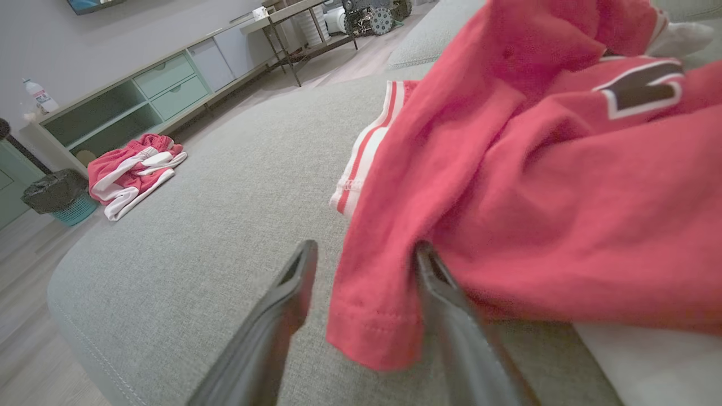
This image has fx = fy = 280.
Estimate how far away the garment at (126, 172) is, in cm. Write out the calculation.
Real size ≈ 13.8 cm
Opposite edges: (94, 198), (170, 138)
Size in pixels = sqrt((170 - 94)^2 + (198 - 138)^2) = 97 px
Distance = focal length * real size / size in pixels = 280 * 13.8 / 97 = 39.8 cm
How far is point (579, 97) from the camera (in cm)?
10.7
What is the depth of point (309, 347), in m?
0.14
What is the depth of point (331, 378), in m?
0.13
